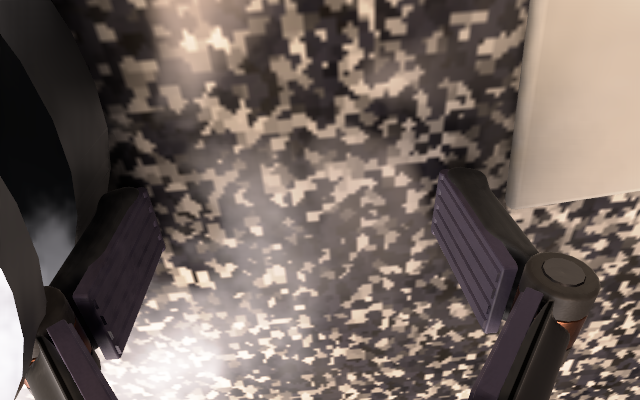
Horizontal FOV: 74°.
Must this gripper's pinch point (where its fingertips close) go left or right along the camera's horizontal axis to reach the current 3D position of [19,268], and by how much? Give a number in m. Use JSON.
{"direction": "left", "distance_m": 0.045}

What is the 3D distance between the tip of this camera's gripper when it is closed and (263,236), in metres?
0.017

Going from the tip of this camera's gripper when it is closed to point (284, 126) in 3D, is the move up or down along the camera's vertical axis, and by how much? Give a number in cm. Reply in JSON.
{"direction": "up", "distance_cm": 2.5}

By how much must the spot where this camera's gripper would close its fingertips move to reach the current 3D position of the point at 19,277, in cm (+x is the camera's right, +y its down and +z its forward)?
(-4.5, 0.9, -6.2)

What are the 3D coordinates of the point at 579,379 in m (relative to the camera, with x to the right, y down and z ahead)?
(0.125, 0.086, 0.205)

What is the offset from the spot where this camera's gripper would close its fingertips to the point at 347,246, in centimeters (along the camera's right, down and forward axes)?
(1.7, 1.2, 1.3)

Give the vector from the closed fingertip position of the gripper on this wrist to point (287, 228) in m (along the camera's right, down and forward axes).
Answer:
(-0.004, 0.005, 0.007)

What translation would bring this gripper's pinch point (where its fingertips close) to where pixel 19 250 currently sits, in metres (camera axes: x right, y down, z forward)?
(-0.045, 0.005, -0.062)

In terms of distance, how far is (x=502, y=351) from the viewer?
0.079 metres

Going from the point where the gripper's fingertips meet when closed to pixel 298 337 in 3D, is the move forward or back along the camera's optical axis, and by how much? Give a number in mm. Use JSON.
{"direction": "forward", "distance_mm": 39}

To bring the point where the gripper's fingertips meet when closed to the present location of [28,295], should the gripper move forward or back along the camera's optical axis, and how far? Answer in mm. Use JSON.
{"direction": "back", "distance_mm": 58}

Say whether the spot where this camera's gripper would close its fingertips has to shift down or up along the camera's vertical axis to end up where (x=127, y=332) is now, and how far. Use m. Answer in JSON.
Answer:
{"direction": "down", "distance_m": 0.030}

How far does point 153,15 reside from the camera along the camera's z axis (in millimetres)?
104

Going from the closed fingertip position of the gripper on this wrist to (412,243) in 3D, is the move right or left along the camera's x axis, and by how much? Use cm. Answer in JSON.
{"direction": "right", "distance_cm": 3.9}

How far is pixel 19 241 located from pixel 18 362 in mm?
26

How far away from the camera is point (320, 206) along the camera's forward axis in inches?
5.46

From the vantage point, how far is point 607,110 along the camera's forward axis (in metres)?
0.118

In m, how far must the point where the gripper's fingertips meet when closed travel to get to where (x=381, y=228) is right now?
0.030
